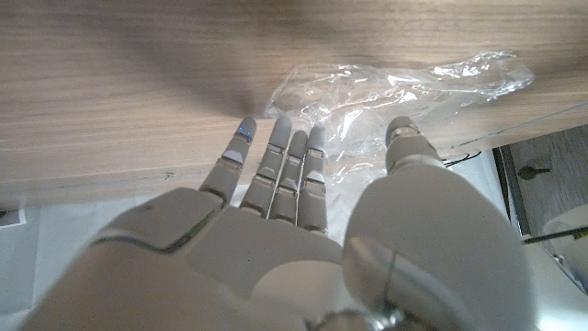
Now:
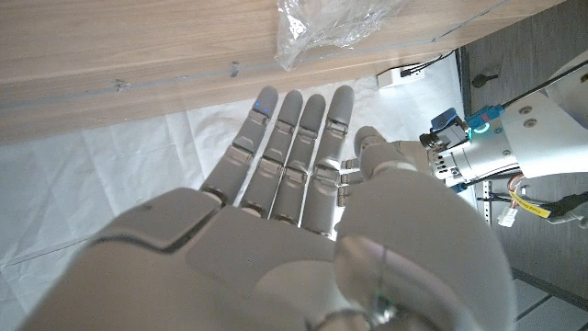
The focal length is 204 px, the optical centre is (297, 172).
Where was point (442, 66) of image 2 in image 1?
[472, 163]
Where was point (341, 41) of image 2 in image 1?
[353, 153]
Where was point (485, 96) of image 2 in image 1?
[538, 187]
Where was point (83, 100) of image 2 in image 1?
[140, 182]
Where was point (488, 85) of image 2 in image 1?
[539, 178]
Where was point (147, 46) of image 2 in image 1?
[190, 157]
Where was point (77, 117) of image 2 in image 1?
[134, 190]
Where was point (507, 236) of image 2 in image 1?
out of view
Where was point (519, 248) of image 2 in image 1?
out of view
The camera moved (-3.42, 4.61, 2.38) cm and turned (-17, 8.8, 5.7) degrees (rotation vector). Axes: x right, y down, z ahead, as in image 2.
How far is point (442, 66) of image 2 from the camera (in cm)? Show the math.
Same point in image 1: (472, 163)
Lens distortion: small, but non-square pixels can throw off triangulation
Depth ≈ 78.8 cm
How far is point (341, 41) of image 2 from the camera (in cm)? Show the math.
Same point in image 1: (353, 153)
Lens distortion: small, but non-square pixels can throw off triangulation
Depth ≈ 32.1 cm
